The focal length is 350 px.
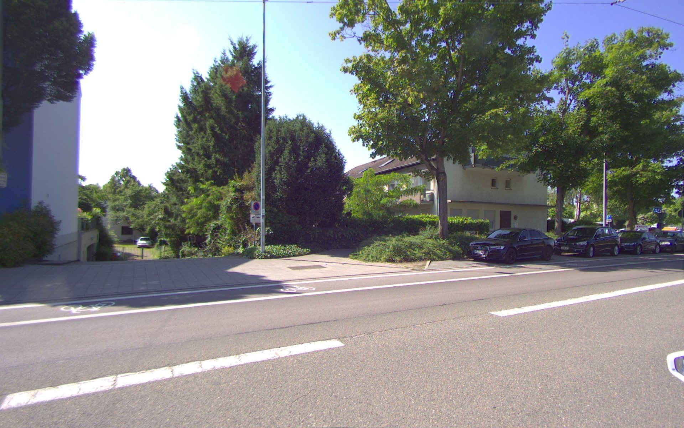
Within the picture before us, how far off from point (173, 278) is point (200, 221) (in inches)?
743

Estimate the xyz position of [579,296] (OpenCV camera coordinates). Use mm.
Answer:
(4659, 1530, 6954)

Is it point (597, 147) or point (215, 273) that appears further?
point (597, 147)

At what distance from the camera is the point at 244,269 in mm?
10887

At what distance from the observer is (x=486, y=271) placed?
1109 cm

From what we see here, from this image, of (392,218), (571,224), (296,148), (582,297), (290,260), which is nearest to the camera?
(582,297)

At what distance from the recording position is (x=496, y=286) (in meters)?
8.04

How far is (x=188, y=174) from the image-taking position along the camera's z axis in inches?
1283

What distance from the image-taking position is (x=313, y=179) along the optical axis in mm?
16233

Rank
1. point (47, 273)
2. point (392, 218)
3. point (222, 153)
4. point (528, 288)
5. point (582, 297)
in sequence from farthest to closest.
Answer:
point (222, 153), point (392, 218), point (47, 273), point (528, 288), point (582, 297)

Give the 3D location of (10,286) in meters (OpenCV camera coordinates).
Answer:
(-7.50, 1.50, 7.86)

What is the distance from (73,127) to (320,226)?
16238 mm

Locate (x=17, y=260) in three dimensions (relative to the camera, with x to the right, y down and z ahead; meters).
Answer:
(-9.55, 1.24, 10.25)

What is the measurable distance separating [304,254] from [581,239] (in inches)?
575

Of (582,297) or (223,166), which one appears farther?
(223,166)

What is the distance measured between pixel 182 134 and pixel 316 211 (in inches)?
777

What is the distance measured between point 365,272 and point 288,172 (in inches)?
266

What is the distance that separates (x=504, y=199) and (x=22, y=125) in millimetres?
31743

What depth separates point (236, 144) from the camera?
1286 inches

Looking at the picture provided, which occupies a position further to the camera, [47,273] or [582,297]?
[47,273]

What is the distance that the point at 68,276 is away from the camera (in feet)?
29.9

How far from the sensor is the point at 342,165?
17.3 metres

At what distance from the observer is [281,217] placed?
16.4 metres
